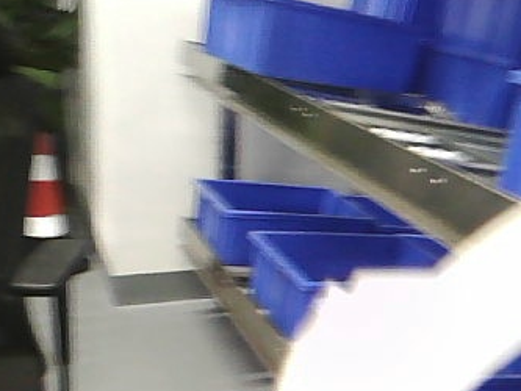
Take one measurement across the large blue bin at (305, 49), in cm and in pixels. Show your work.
Real size ≈ 14.9 cm
Endpoints: (299, 80), (316, 5)
Size in pixels = √((316 − 299)² + (80 − 5)²) = 77 px
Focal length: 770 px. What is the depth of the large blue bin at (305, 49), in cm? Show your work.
Distance = focal length × real size ÷ size in pixels = 770 × 14.9 ÷ 77 = 149.0 cm
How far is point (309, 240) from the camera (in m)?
1.962
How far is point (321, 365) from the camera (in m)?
0.089
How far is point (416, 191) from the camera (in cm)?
103.7
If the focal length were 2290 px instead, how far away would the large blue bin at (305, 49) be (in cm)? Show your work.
Distance = focal length × real size ÷ size in pixels = 2290 × 14.9 ÷ 77 = 443.1 cm
